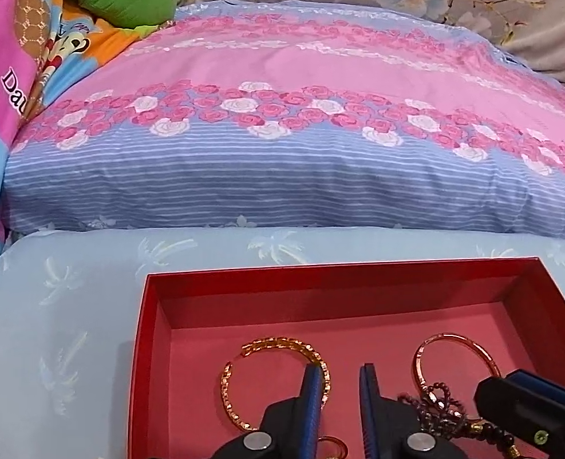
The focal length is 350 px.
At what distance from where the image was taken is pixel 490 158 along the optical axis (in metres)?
0.307

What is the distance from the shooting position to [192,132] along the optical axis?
0.299 meters

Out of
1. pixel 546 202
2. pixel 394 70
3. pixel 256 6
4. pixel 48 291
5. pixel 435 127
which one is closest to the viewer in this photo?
pixel 48 291

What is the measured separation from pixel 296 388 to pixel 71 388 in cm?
13.7

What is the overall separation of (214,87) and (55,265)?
0.253 meters

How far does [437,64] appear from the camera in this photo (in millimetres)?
574

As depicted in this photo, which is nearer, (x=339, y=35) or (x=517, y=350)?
(x=517, y=350)

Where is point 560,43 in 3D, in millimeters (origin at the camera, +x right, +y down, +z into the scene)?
(797, -624, 716)

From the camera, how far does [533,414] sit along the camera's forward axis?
0.084 metres

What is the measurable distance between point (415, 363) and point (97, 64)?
57.6 centimetres

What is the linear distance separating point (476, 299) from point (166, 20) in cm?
79.7

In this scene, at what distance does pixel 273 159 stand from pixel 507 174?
225 mm

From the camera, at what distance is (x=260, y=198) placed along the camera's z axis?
0.297m

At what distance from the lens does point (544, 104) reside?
0.564 meters

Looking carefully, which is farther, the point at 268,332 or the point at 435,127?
the point at 435,127

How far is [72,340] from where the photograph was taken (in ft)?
0.625

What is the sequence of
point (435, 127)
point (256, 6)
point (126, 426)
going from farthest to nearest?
point (256, 6), point (435, 127), point (126, 426)

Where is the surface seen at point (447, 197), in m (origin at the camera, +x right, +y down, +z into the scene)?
(0.147, -0.033, 0.292)

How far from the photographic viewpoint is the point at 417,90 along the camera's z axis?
0.434 meters

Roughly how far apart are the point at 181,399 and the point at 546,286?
231mm

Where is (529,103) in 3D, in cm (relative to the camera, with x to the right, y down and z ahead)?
(45.0, -26.4, 52.1)

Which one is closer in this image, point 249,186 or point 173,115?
point 249,186

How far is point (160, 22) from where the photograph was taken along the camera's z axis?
2.100 ft
